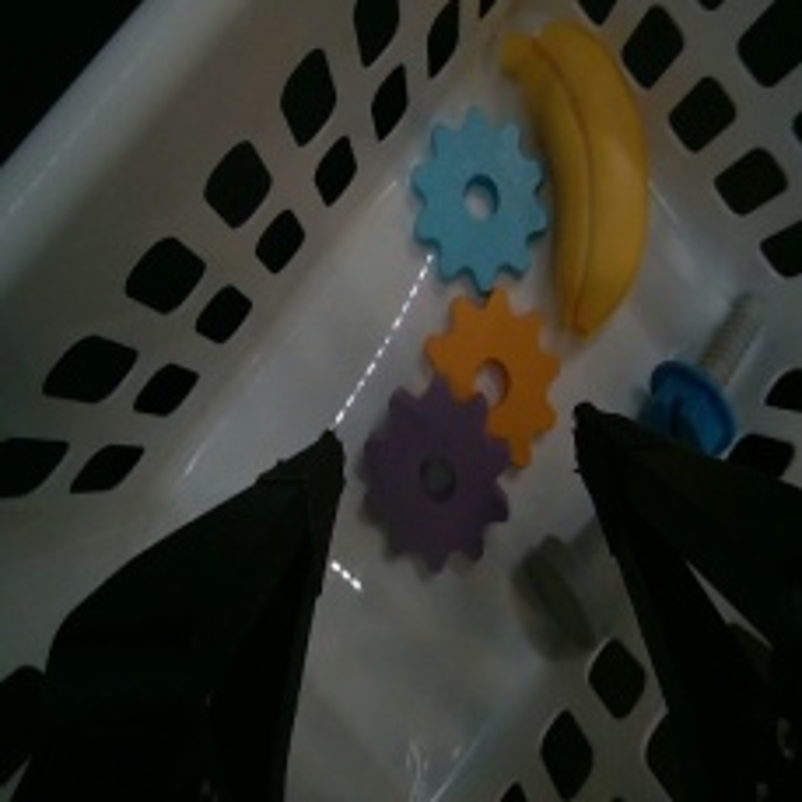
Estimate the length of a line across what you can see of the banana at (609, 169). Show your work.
Real size ≈ 3.3 cm
Edges: (554, 183), (647, 161)
Size in the image = √((647 − 554)² + (183 − 161)²) = 96 px
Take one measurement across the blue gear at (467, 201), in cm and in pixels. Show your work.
Real size ≈ 4.5 cm
Edges: (422, 201), (537, 201)
Size in the image = 537 − 422 = 115 px
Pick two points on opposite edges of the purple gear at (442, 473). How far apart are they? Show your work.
Real size ≈ 4.7 cm
Edges: (374, 479), (507, 469)
Size in the image = √((507 − 374)² + (479 − 469)²) = 133 px
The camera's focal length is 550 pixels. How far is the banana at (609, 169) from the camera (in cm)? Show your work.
Depth = focal length × real size / size in the image = 550 × 3.3 / 96 = 18.9 cm
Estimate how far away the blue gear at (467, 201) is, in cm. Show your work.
Depth = focal length × real size / size in the image = 550 × 4.5 / 115 = 21.5 cm
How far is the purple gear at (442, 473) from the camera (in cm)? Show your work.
Depth = focal length × real size / size in the image = 550 × 4.7 / 133 = 19.4 cm
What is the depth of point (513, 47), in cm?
21.2
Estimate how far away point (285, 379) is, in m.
0.207
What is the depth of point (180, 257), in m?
0.188
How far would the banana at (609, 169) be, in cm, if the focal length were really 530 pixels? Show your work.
Depth = focal length × real size / size in the image = 530 × 3.3 / 96 = 18.2 cm
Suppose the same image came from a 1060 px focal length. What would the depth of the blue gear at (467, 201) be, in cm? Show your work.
Depth = focal length × real size / size in the image = 1060 × 4.5 / 115 = 41.5 cm
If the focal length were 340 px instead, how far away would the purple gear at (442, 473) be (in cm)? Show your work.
Depth = focal length × real size / size in the image = 340 × 4.7 / 133 = 12.0 cm
